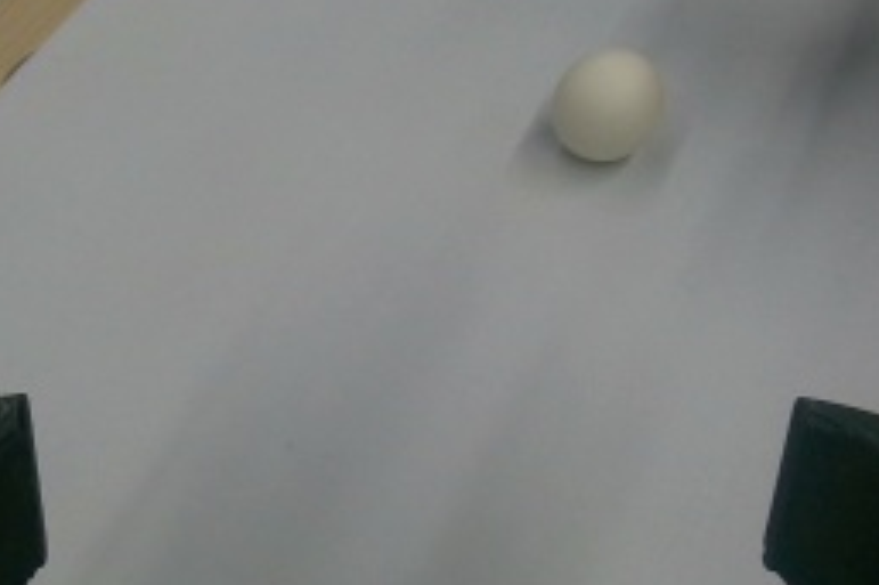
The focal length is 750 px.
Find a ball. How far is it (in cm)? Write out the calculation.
Position in the image: (607, 104)
Opposite edges: (582, 58), (631, 156)
Apparent size = sqrt((631 - 582)^2 + (156 - 58)^2) = 110 px
True size: about 4.0 cm
Depth = focal length * true size / apparent size = 750 * 4.0 / 110 = 27.3 cm
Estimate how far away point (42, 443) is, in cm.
28.5
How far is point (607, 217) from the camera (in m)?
0.287
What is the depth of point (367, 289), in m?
0.291
